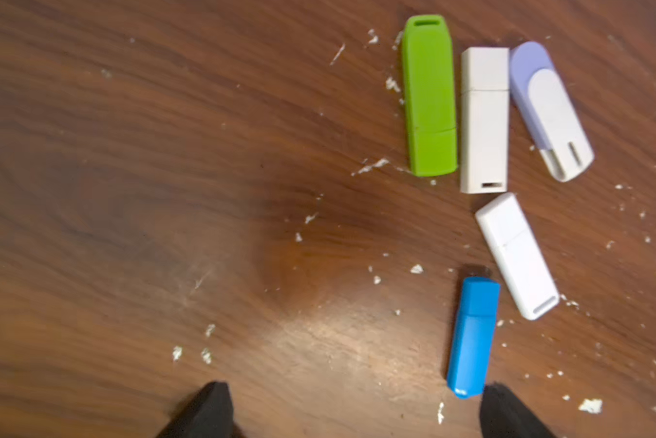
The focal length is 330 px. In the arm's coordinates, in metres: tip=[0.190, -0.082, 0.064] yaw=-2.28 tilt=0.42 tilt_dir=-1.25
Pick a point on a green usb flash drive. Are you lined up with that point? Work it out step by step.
Green usb flash drive: at (427, 66)
Going straight down, the gripper lands at: (333, 308)
Gap right in the image ≈ 0.036 m
Gap up in the image ≈ 0.093 m
Image right, in the arm's axes = (cos(yaw), sin(yaw)) = (cos(-2.28), sin(-2.28)) = (-0.651, -0.759)
Image up, in the arm's axes = (-sin(yaw), cos(yaw)) = (0.759, -0.651)
Move = gap right × image right + gap up × image up = 0.036 × (-0.651, -0.759) + 0.093 × (0.759, -0.651) = (0.047, -0.088) m
New position = tip + move = (0.190, -0.082) + (0.047, -0.088) = (0.237, -0.170) m
Distance to move = √(0.047² + (-0.088)²) = 0.100 m
Lined up (within 0.02 m)? 0.100 ≥ 0.02, so no
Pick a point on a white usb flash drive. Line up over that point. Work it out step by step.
White usb flash drive: at (485, 62)
Going straight down, the gripper lands at: (333, 308)
Gap right in the image ≈ 0.062 m
Gap up in the image ≈ 0.095 m
Image right, in the arm's axes = (cos(yaw), sin(yaw)) = (cos(-2.28), sin(-2.28)) = (-0.651, -0.759)
Image up, in the arm's axes = (-sin(yaw), cos(yaw)) = (0.759, -0.651)
Move = gap right × image right + gap up × image up = 0.062 × (-0.651, -0.759) + 0.095 × (0.759, -0.651) = (0.032, -0.109) m
New position = tip + move = (0.190, -0.082) + (0.032, -0.109) = (0.222, -0.191) m
Distance to move = √(0.032² + (-0.109)²) = 0.114 m
Lined up to begin with (within 0.02 m)? 0.114 ≥ 0.02, so no
